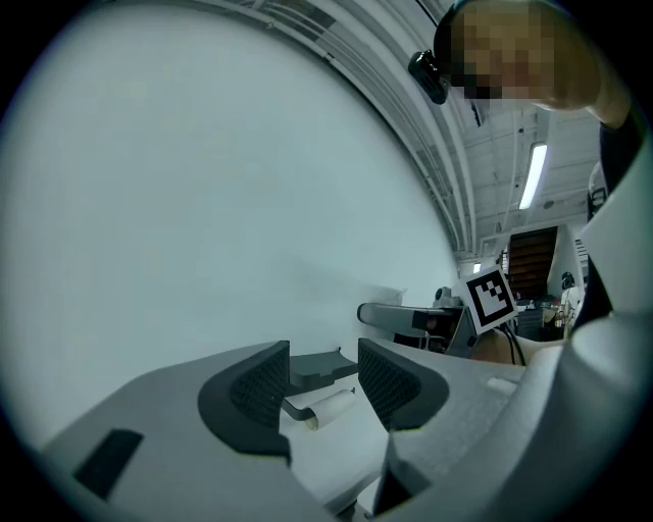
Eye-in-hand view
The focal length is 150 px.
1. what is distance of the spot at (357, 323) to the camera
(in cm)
It's 40.4 centimetres away.
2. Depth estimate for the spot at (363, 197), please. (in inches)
About 20.8 inches.
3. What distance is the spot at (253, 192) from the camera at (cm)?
The camera is 26.3 centimetres from the spot at (253, 192).
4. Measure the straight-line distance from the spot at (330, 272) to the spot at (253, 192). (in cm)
23.9 centimetres
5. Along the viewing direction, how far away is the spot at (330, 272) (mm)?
Estimated at 363 millimetres.
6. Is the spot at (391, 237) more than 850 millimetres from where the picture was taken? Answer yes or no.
No.
